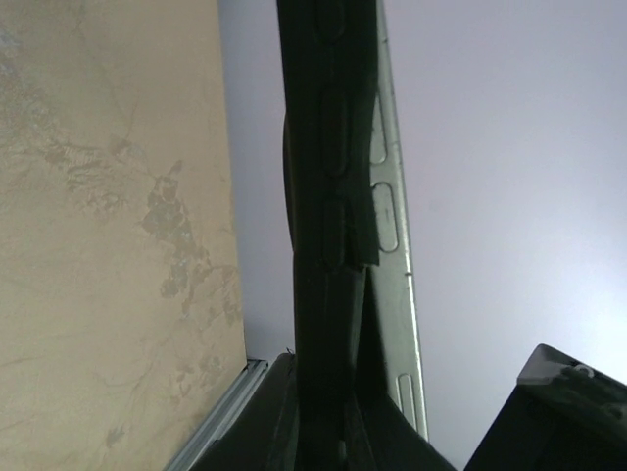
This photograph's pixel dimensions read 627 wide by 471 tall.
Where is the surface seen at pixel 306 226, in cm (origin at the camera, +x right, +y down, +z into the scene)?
(-0.1, -0.2, 6.0)

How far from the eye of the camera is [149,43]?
0.431m

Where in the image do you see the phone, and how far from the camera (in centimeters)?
[573, 417], 15.5 centimeters

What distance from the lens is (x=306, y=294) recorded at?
6.4 centimetres

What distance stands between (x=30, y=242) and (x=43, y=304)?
49 millimetres

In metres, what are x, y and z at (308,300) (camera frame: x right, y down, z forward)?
(-0.001, 0.011, 0.064)

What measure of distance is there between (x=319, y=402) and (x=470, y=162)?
641mm

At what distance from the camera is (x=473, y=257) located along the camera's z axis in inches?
26.03

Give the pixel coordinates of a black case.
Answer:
[323, 196]

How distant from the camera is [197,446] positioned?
1.665 ft

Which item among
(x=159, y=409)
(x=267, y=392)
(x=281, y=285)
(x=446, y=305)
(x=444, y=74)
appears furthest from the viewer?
(x=281, y=285)

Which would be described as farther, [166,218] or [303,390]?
[166,218]

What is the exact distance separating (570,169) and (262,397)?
0.699 metres

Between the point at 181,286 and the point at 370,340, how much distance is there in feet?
1.498

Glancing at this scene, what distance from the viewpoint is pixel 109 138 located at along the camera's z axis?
0.368m

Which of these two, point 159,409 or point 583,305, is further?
point 583,305

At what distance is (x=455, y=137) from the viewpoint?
635 mm

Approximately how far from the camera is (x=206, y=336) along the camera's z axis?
55.0cm

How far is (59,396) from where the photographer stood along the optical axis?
30.8 cm
